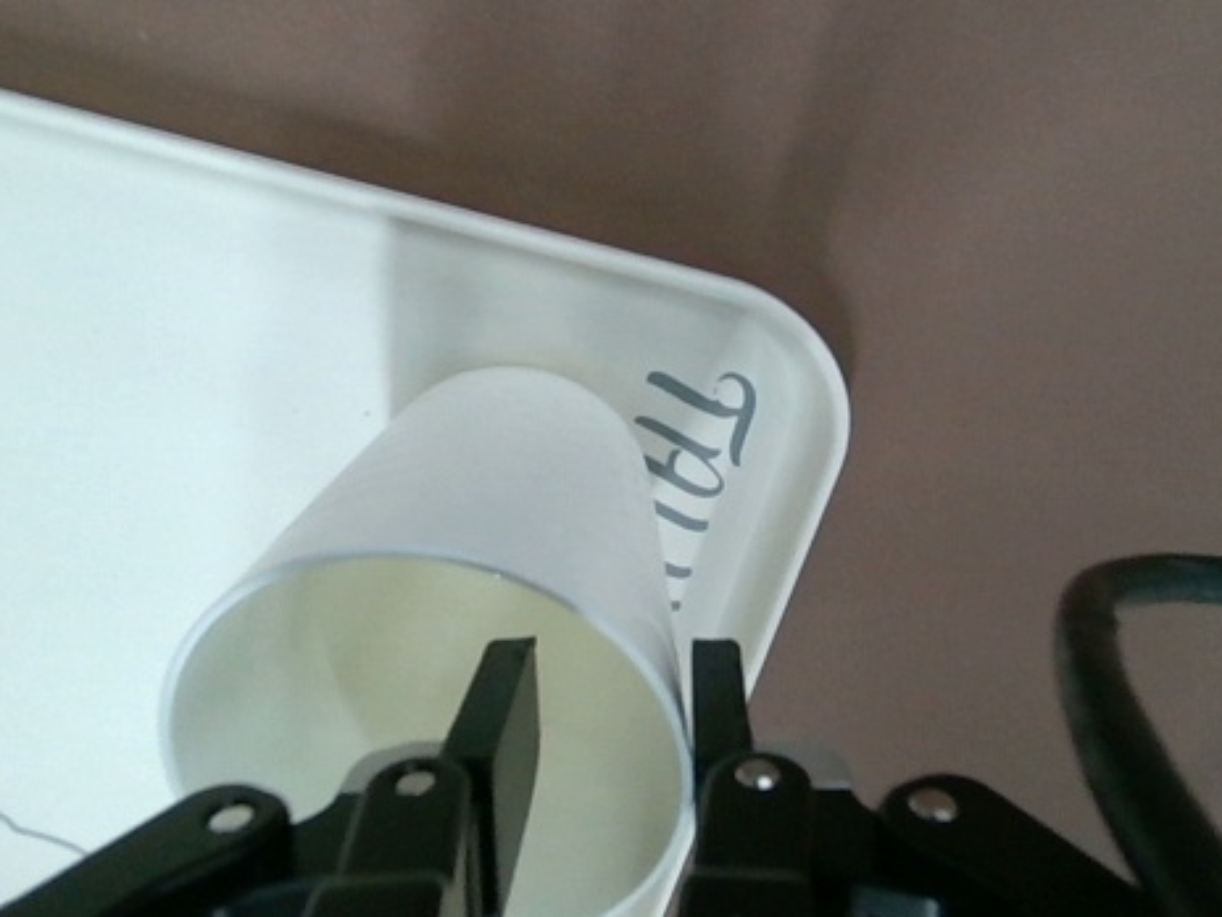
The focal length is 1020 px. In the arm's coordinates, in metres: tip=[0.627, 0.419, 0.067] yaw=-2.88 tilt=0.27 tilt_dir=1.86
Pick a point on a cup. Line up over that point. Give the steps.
Cup: pixel (491, 507)
Where the gripper would land: (622, 478)
Offset right in the image ≈ -0.016 m
Offset up in the image ≈ 0.037 m (measured in the arm's xy plane; from this camera angle, the point appears below the landing spot)
Image right, in the arm's axes = (cos(yaw), sin(yaw)) = (cos(-2.88), sin(-2.88)) = (-0.966, -0.259)
Image up, in the arm's axes = (-sin(yaw), cos(yaw)) = (0.259, -0.966)
Move = offset right * image right + offset up * image up = -0.016 * (-0.966, -0.259) + 0.037 * (0.259, -0.966) = (0.025, -0.032) m
New position = tip + move = (0.627, 0.419) + (0.025, -0.032) = (0.652, 0.387) m
Distance to move = sqrt(0.025^2 + (-0.032)^2) = 0.041 m
Lined up before moving (within 0.02 m)? 0.041 >= 0.02, so no
